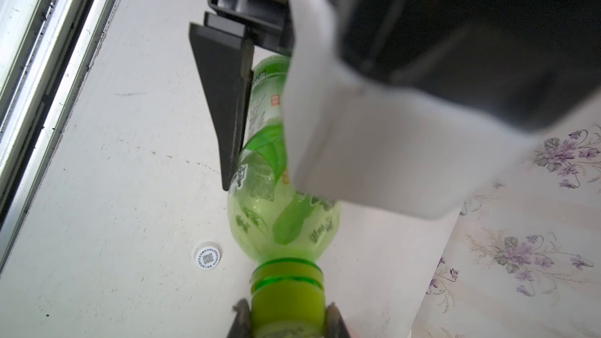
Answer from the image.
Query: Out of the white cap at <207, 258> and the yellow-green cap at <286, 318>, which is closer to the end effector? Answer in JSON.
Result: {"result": "yellow-green cap"}
